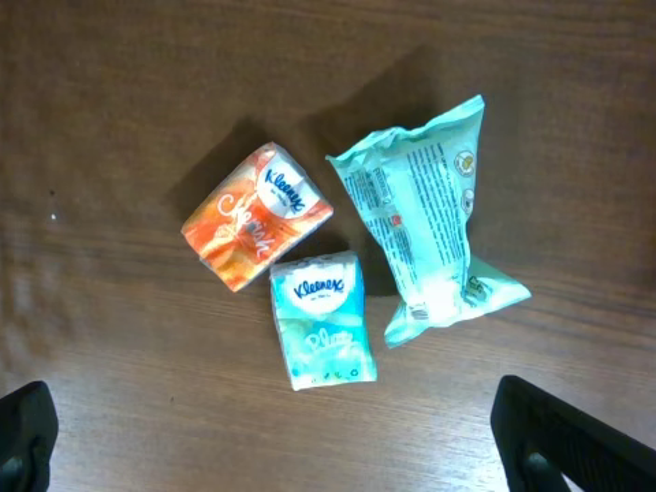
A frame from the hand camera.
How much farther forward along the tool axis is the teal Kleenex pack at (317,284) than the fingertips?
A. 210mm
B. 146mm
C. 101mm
B
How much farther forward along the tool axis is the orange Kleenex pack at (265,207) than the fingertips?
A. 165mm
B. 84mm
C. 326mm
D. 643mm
A
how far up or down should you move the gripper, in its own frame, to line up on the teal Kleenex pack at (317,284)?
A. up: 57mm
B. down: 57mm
B
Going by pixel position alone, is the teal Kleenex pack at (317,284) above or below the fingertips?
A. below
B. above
B
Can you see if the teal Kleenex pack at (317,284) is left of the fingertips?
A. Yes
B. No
B
